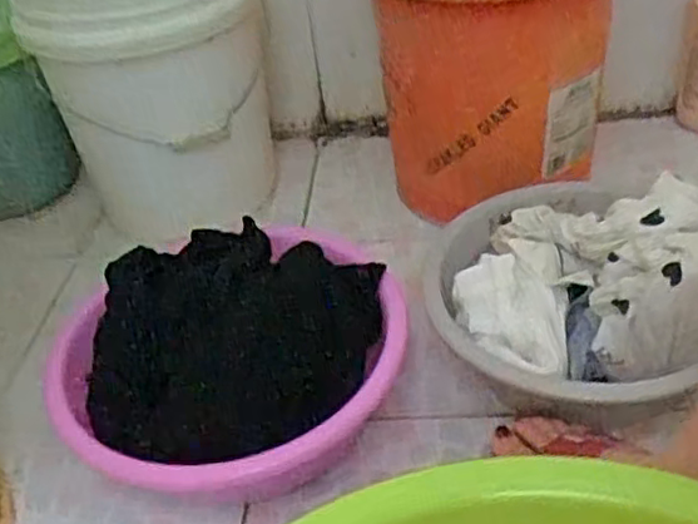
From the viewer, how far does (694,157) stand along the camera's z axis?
1.201 m

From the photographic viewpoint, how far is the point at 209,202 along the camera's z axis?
1064 mm

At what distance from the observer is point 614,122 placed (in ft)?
3.843

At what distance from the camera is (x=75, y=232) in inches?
42.67

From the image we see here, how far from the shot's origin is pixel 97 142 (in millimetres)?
929

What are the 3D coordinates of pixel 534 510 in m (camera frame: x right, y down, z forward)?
(0.114, 0.153, 0.482)

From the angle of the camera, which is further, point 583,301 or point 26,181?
point 26,181

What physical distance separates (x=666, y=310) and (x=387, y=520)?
0.336 m

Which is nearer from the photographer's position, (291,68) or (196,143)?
(196,143)

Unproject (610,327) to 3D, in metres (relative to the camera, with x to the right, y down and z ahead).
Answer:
(0.238, 0.060, 0.710)

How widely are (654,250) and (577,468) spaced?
0.278 m

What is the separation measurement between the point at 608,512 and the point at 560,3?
0.558m

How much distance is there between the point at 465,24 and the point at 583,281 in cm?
28.9

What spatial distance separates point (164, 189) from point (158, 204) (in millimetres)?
30

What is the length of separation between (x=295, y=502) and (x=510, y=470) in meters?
0.288

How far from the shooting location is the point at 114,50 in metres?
0.826

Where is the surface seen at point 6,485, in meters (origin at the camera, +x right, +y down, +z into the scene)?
(-0.321, 0.210, 0.761)

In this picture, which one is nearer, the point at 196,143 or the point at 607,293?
the point at 607,293

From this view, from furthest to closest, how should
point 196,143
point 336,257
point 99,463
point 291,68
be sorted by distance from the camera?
1. point 291,68
2. point 196,143
3. point 336,257
4. point 99,463

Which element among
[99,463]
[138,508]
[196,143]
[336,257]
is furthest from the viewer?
[196,143]

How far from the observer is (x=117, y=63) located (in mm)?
841

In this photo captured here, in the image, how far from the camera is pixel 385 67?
0.861 m

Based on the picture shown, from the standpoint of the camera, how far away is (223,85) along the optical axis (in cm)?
95.5
